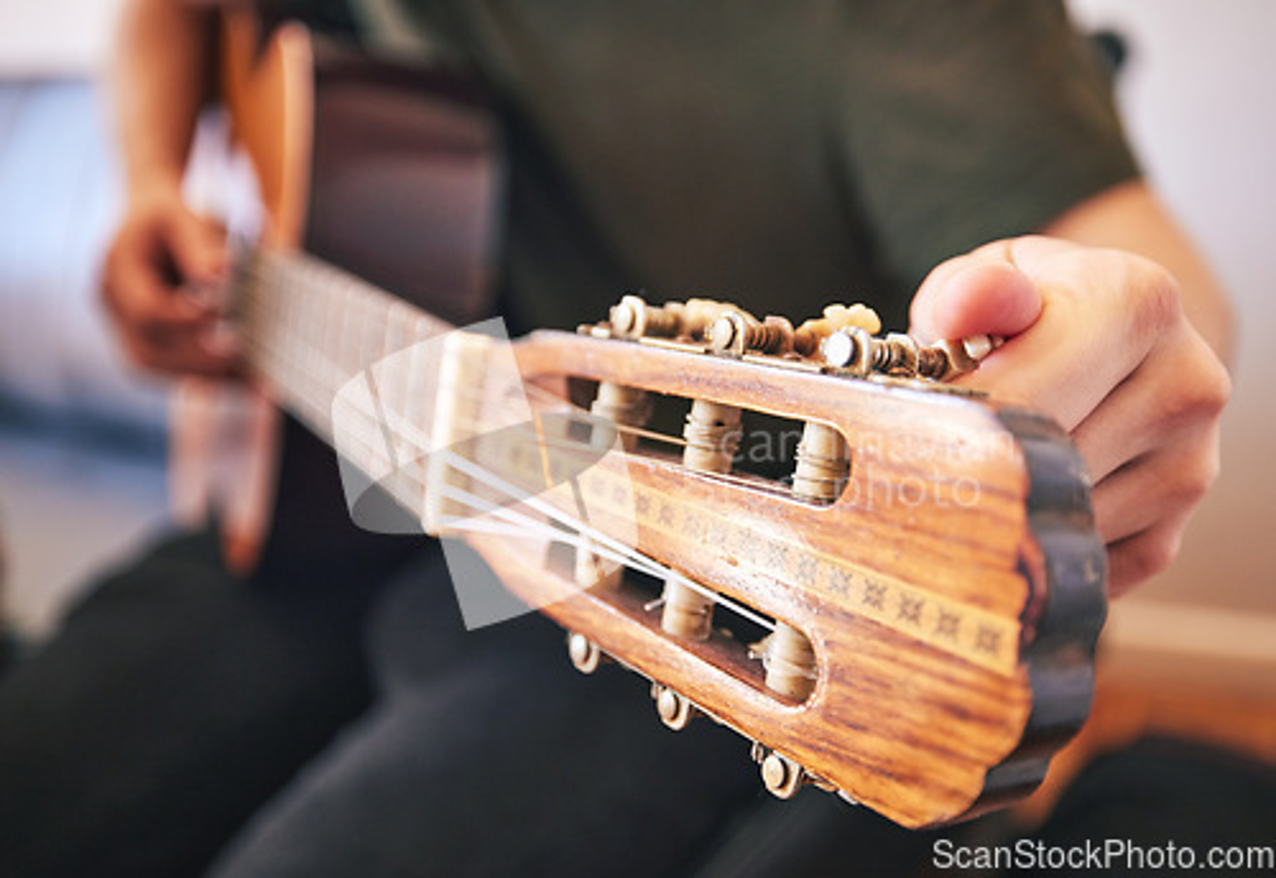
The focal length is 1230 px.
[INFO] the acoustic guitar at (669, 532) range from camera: 0.37 metres
